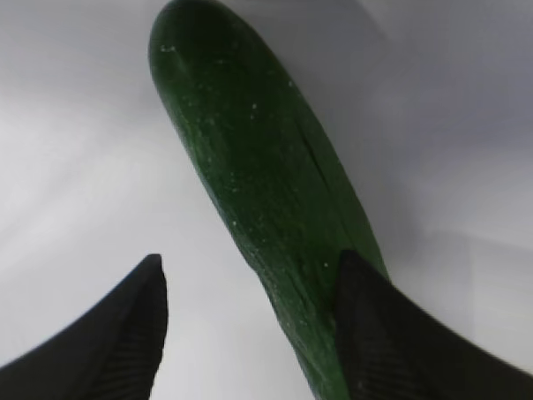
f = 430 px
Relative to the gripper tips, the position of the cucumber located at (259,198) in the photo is higher.
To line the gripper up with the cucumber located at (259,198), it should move 0 inches right and 1 inch up.
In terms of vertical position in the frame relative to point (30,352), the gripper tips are further up.
